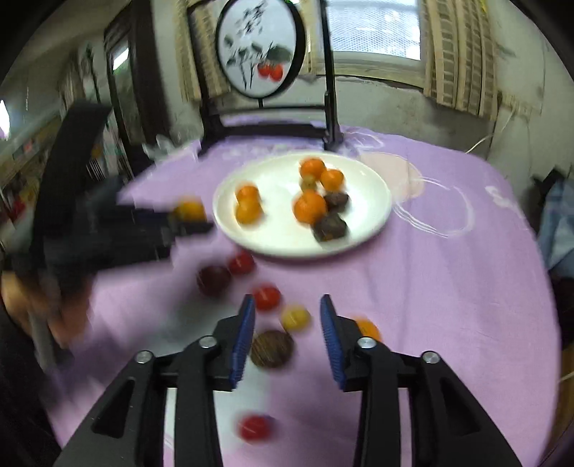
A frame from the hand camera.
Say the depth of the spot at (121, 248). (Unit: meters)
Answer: 0.094 metres
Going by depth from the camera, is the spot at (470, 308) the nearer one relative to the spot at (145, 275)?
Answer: Yes
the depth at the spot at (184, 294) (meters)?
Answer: 0.242 metres
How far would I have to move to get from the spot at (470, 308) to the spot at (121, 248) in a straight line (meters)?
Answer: 0.310 metres
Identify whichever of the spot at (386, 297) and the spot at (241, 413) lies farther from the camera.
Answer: The spot at (386, 297)
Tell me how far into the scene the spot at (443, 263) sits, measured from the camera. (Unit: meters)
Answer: 0.221 metres
